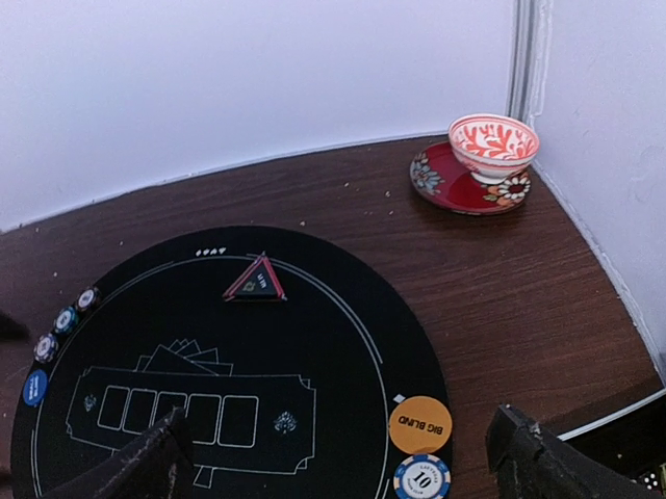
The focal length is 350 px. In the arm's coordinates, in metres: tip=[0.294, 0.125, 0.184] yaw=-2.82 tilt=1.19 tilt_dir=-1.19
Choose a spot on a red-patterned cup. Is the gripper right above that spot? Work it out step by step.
Red-patterned cup: at (495, 146)
Going straight down, the gripper lands at: (379, 486)
Offset right in the image ≈ 0.192 m
Offset up in the image ≈ 0.373 m
Image right, in the arm's axes = (cos(yaw), sin(yaw)) = (cos(-2.82), sin(-2.82)) = (-0.949, -0.316)
Image up, in the arm's axes = (-sin(yaw), cos(yaw)) = (0.316, -0.949)
Move = offset right * image right + offset up * image up = 0.192 * (-0.949, -0.316) + 0.373 * (0.316, -0.949) = (-0.064, -0.415) m
New position = tip + move = (0.294, 0.125) + (-0.064, -0.415) = (0.230, -0.290) m
Length of the move = sqrt((-0.064)^2 + (-0.415)^2) = 0.420 m
Lined up (within 0.02 m)? 0.420 >= 0.02, so no
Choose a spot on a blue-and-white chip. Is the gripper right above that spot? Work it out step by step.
Blue-and-white chip: at (421, 477)
Going straight down, the gripper lands at: (379, 486)
Offset right in the image ≈ 0.031 m
Offset up in the image ≈ 0.002 m
Image right, in the arm's axes = (cos(yaw), sin(yaw)) = (cos(-2.82), sin(-2.82)) = (-0.949, -0.316)
Image up, in the arm's axes = (-sin(yaw), cos(yaw)) = (0.316, -0.949)
Move = offset right * image right + offset up * image up = 0.031 * (-0.949, -0.316) + 0.002 * (0.316, -0.949) = (-0.029, -0.012) m
New position = tip + move = (0.294, 0.125) + (-0.029, -0.012) = (0.265, 0.113) m
Length of the move = sqrt((-0.029)^2 + (-0.012)^2) = 0.031 m
Lined up (within 0.02 m)? 0.031 >= 0.02, so no
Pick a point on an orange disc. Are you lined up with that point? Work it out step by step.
Orange disc: at (419, 423)
Going straight down, the gripper lands at: (379, 486)
Offset right in the image ≈ 0.033 m
Offset up in the image ≈ 0.046 m
Image right, in the arm's axes = (cos(yaw), sin(yaw)) = (cos(-2.82), sin(-2.82)) = (-0.949, -0.316)
Image up, in the arm's axes = (-sin(yaw), cos(yaw)) = (0.316, -0.949)
Move = offset right * image right + offset up * image up = 0.033 * (-0.949, -0.316) + 0.046 * (0.316, -0.949) = (-0.017, -0.054) m
New position = tip + move = (0.294, 0.125) + (-0.017, -0.054) = (0.277, 0.071) m
Length of the move = sqrt((-0.017)^2 + (-0.054)^2) = 0.057 m
Lined up (within 0.02 m)? 0.057 >= 0.02, so no
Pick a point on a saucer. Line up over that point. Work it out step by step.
Saucer: at (440, 179)
Going straight down, the gripper lands at: (379, 486)
Offset right in the image ≈ 0.105 m
Offset up in the image ≈ 0.340 m
Image right, in the arm's axes = (cos(yaw), sin(yaw)) = (cos(-2.82), sin(-2.82)) = (-0.949, -0.316)
Image up, in the arm's axes = (-sin(yaw), cos(yaw)) = (0.316, -0.949)
Move = offset right * image right + offset up * image up = 0.105 * (-0.949, -0.316) + 0.340 * (0.316, -0.949) = (0.008, -0.356) m
New position = tip + move = (0.294, 0.125) + (0.008, -0.356) = (0.302, -0.231) m
Length of the move = sqrt(0.008^2 + (-0.356)^2) = 0.356 m
Lined up already (within 0.02 m)? 0.356 >= 0.02, so no
